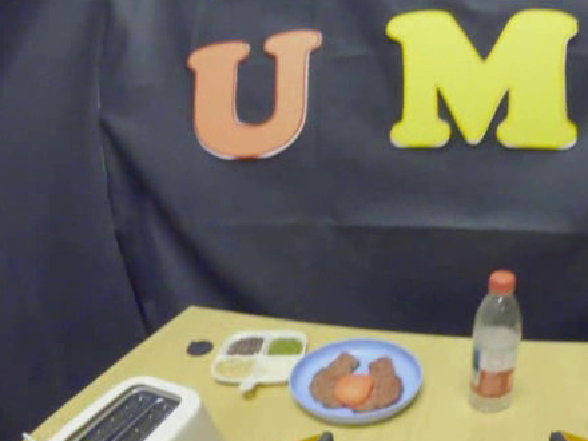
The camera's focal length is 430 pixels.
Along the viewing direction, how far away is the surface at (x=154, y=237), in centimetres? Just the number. 108.4
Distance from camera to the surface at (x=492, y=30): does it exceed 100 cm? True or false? False.
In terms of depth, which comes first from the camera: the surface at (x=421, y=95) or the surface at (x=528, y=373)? surface at (x=528, y=373)
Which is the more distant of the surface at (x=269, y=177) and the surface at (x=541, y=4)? surface at (x=269, y=177)
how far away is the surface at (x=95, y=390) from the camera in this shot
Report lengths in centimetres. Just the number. 65.4
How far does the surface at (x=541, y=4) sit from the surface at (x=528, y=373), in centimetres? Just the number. 76.8
